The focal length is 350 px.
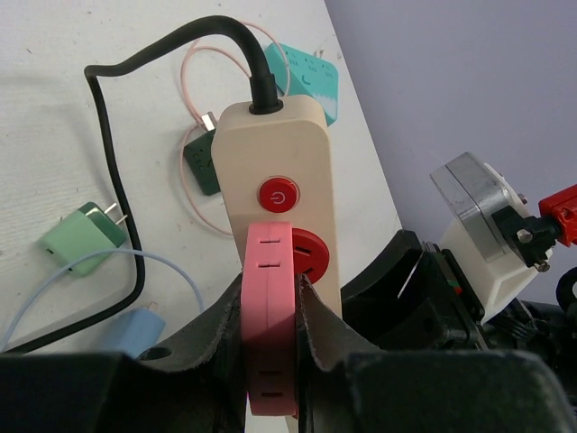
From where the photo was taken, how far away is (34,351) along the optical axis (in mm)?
246

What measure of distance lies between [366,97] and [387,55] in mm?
87

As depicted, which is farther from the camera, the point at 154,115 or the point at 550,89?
the point at 550,89

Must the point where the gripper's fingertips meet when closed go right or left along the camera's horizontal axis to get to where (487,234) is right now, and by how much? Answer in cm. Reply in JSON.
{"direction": "right", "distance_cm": 9.4}

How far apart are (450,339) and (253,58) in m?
0.144

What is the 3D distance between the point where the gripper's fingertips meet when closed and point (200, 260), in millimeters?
226

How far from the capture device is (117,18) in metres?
0.338

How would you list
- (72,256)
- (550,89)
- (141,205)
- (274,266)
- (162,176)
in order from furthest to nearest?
(550,89) → (162,176) → (141,205) → (72,256) → (274,266)

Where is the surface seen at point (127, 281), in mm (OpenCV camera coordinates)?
(-143, 54, 300)

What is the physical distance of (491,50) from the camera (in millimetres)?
567

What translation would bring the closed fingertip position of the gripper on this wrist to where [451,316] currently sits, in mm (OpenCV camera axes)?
(83, 21, 18)

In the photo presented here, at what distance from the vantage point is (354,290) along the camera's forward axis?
225mm

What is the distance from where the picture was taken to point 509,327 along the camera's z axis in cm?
19.9

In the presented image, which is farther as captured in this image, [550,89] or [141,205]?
[550,89]

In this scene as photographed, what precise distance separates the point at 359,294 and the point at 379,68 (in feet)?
1.929

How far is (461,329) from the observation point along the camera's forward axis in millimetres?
160

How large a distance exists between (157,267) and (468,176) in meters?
0.268

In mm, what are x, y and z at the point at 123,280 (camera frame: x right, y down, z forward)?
(-145, 52, 298)

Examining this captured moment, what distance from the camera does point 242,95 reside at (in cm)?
44.4

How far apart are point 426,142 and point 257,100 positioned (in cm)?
62.0

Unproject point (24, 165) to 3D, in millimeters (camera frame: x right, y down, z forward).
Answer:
(-203, -40, 261)

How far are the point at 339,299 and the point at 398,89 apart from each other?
0.602 meters

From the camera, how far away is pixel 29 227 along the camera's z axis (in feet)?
0.839

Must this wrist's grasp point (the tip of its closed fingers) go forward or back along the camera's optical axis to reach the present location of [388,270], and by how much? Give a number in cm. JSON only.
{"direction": "forward", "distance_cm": 6.4}

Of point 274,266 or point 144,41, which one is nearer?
point 274,266

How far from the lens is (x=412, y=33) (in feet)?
2.057

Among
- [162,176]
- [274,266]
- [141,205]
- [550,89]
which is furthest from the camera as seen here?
[550,89]
